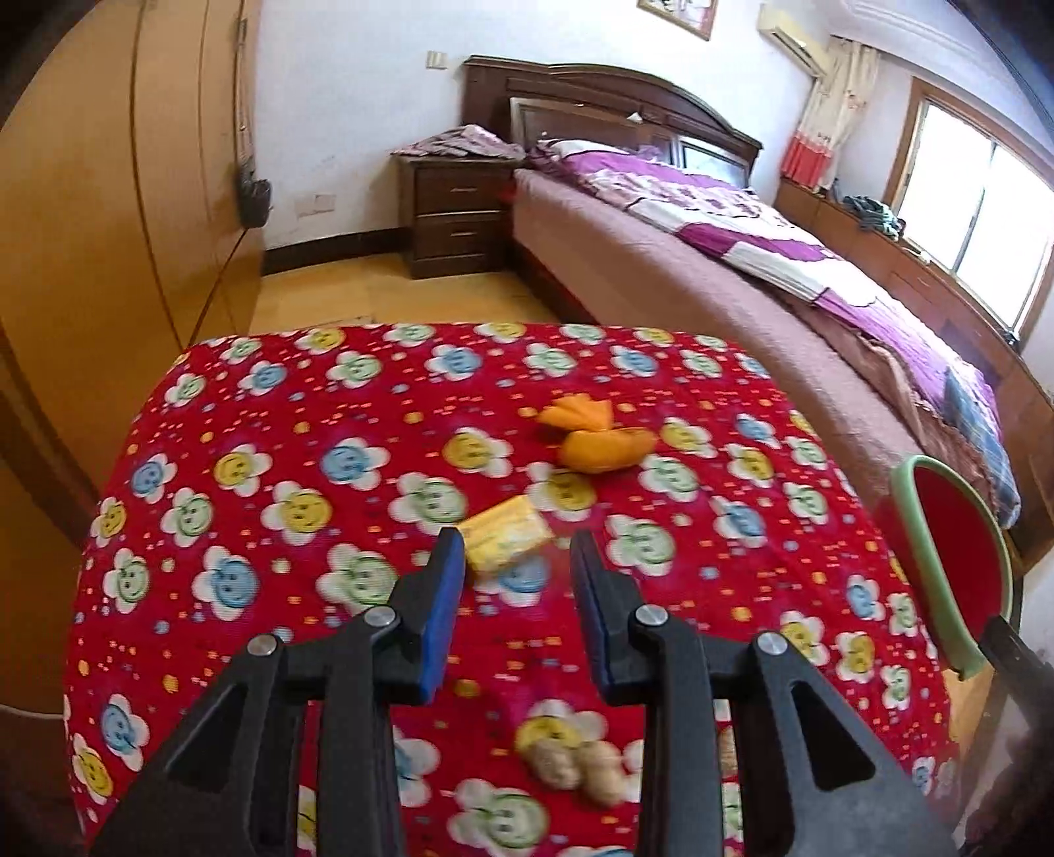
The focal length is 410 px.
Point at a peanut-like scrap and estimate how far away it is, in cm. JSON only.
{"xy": [602, 776], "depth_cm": 11.4}
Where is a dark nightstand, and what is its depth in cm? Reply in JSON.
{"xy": [455, 211], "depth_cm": 139.1}
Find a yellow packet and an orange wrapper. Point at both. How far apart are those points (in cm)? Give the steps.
Yellow packet: pixel (504, 539), depth ≈ 18.0 cm
Orange wrapper: pixel (593, 440), depth ≈ 22.0 cm
Gap across the image ≈ 6.5 cm
Depth gap = 22.0 - 18.0 = 4.0 cm
Total distance = √(gap across the image² + depth gap²) = √(6.5² + 4.0²) = 7.6 cm
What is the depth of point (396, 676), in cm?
6.3
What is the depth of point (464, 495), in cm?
21.3
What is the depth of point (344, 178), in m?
1.35
